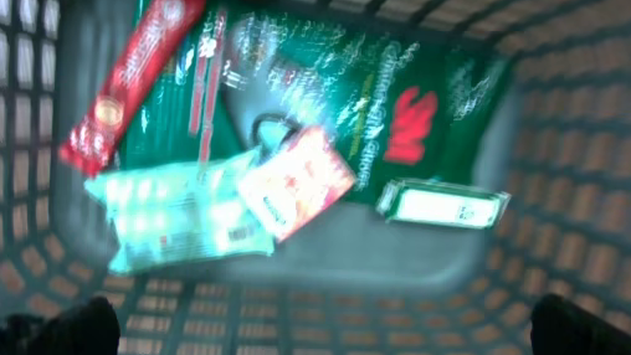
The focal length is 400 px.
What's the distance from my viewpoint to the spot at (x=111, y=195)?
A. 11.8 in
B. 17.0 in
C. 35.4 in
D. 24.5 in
A. 11.8 in
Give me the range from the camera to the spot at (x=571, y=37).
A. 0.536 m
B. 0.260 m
B. 0.260 m
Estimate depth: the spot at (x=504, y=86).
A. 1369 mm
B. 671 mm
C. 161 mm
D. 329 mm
D. 329 mm
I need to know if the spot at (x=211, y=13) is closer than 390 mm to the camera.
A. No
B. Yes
B. Yes
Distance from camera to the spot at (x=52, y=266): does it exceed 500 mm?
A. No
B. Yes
A. No
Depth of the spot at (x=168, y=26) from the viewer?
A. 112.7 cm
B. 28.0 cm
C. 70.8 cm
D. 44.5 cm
B. 28.0 cm
